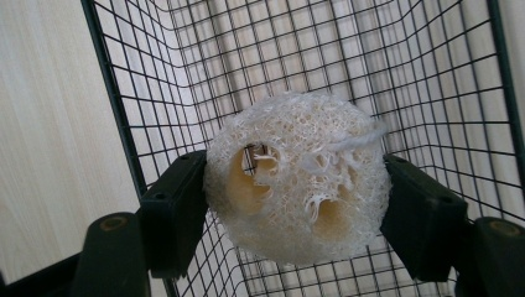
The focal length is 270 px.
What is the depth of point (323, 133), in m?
0.07
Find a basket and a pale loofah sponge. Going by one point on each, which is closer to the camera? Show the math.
Basket: pixel (197, 57), depth ≈ 18.4 cm
Pale loofah sponge: pixel (300, 207), depth ≈ 7.3 cm
Depths: 7.3 < 18.4
Closer: pale loofah sponge
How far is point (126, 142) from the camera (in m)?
0.11
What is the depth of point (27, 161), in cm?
20.5
